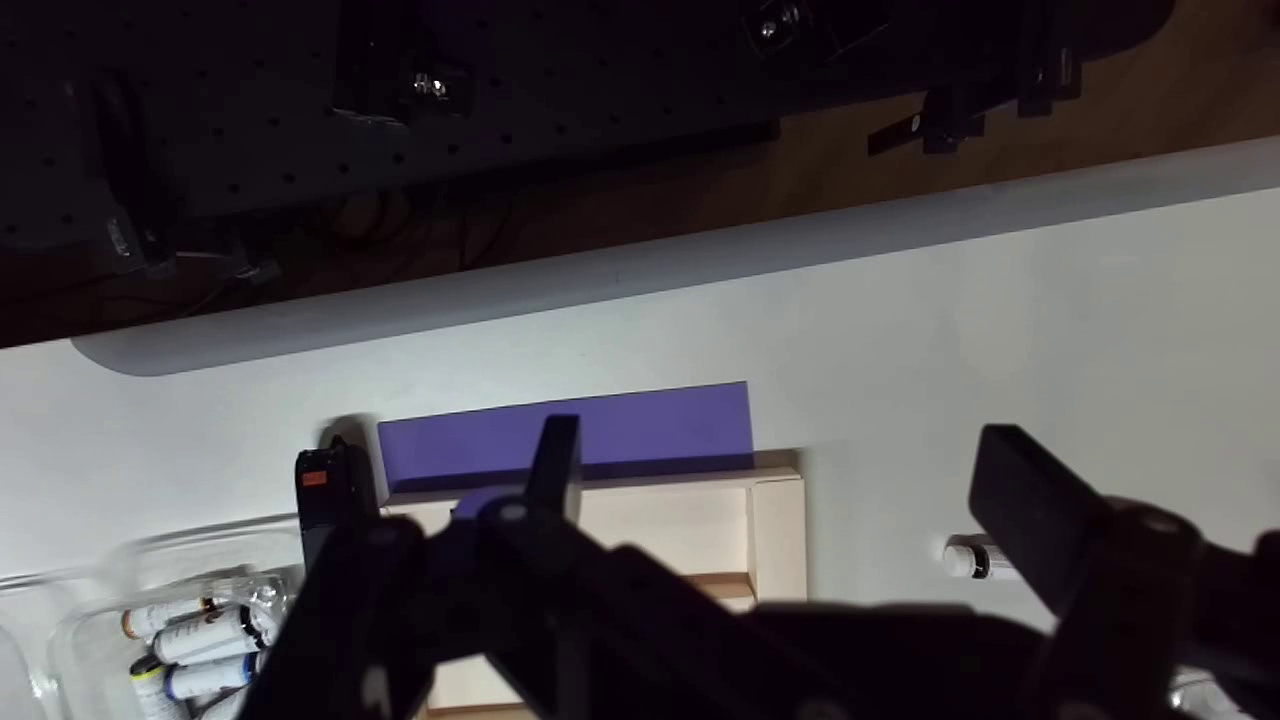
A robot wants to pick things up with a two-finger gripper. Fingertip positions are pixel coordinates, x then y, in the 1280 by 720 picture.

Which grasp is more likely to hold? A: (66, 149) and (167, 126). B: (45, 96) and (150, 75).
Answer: A

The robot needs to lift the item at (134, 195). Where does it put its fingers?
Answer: [[77, 195], [188, 172]]

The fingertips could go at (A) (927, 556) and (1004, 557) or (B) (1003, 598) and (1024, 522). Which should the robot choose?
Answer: A

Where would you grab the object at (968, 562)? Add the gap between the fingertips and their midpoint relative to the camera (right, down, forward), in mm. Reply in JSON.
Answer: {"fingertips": [[963, 582], [970, 525]], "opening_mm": 45, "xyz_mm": [238, 140, 541]}

